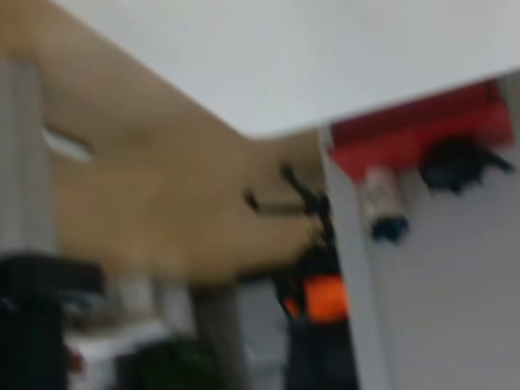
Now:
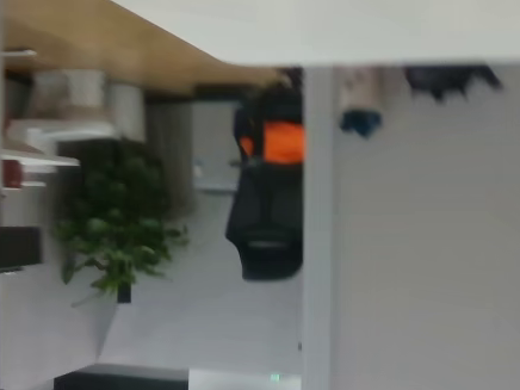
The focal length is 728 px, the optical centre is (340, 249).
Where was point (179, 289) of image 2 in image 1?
out of view
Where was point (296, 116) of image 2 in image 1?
[333, 270]
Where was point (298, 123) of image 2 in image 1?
[336, 276]
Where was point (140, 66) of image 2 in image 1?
[182, 260]
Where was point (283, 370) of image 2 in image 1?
out of view
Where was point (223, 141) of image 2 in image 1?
[269, 317]
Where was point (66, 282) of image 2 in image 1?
out of view
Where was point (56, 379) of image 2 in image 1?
out of view
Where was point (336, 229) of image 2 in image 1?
[386, 336]
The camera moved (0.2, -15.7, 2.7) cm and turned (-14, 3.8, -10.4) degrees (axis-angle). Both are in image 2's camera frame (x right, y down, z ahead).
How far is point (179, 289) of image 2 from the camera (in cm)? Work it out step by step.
Same point in image 1: out of view, so can't triangulate
Estimated depth ≈ 523.3 cm
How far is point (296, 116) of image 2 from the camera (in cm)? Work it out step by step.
Same point in image 1: (333, 270)
Lens distortion: small
Corrected for the turn = (333, 270) rotated by (14, -3.8, 10.4) degrees = (297, 84)
Parallax in y = 84 - 116 = -32 px
Pixels from centre = 84 - 249 = -165 px
Depth = (focal length × move down - pixels from centre × move ahead) / parallax = (728 × (-15.7) - (-165) × 2.7) / (-32) = (-11429.6 - (-445.5)) / (-32) = -10984.1 / (-32) = 343.3 cm
